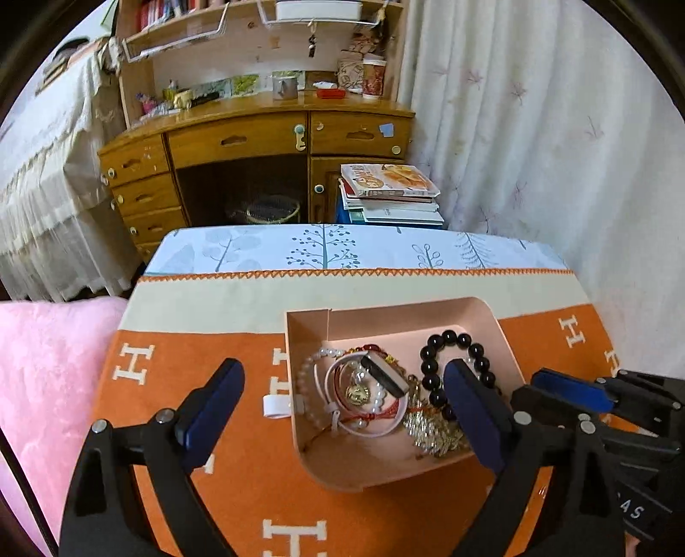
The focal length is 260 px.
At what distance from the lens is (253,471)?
15.5 cm

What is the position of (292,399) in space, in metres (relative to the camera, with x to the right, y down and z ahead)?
(-0.030, 0.067, 0.151)

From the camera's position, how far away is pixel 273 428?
0.180m

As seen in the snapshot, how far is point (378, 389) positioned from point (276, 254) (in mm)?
196

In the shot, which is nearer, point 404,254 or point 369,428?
point 369,428

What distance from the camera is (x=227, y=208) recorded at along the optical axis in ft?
3.651

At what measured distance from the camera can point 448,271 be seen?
11.89 inches

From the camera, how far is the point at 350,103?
71.6 cm

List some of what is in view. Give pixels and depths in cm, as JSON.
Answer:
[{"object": "pink tray", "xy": [385, 313], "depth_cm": 21.4}]

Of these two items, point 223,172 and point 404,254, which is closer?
point 404,254

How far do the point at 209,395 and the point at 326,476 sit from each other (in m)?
0.125

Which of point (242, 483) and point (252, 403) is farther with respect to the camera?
point (252, 403)

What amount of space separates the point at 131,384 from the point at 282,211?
1.026m

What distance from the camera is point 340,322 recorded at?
8.37 inches

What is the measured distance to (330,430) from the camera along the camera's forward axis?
0.585ft

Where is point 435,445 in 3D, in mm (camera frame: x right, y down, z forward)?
(71, 117, 164)

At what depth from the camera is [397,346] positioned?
23.2 cm

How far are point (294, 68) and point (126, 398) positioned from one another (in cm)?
136.9
